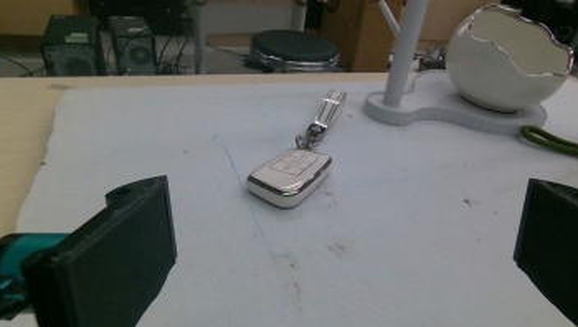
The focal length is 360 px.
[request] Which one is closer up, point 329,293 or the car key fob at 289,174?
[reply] point 329,293
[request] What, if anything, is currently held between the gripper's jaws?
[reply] Nothing; the jaws are open.
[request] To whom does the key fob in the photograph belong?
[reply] The photograph cannot show this.
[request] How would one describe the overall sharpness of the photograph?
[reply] Somewhat soft and grainy.
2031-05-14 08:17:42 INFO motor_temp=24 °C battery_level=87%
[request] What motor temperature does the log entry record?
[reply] 24 °C
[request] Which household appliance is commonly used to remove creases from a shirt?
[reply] An iron.
